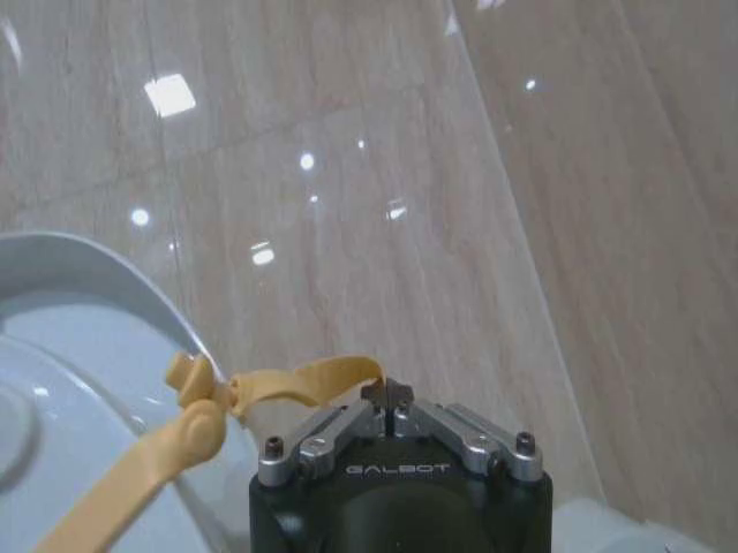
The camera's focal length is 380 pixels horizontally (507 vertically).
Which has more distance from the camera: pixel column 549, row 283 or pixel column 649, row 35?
pixel column 549, row 283
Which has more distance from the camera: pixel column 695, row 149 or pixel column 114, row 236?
pixel column 114, row 236
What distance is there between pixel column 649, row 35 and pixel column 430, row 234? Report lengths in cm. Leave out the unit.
27.9
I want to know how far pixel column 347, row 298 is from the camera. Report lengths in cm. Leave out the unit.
49.2
